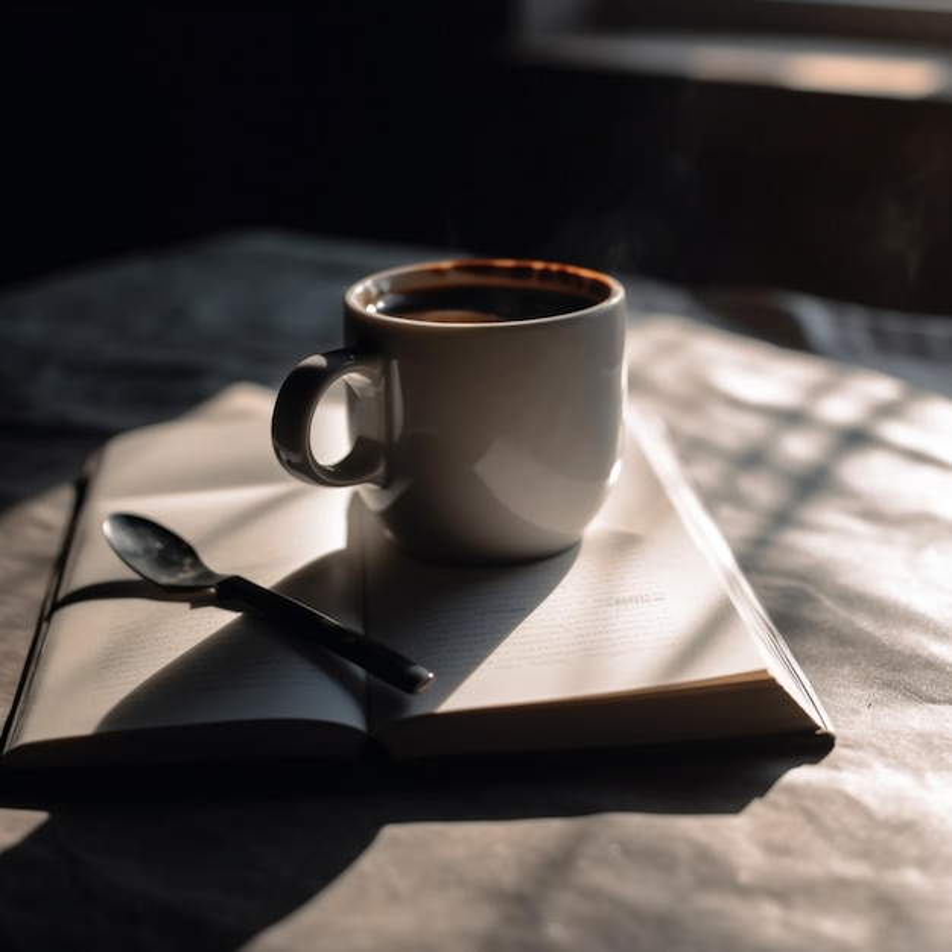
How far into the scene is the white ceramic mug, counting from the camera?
50.2 cm
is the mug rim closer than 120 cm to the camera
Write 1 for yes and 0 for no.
1
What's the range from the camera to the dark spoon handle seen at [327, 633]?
46.1 cm
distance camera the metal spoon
47.8 cm
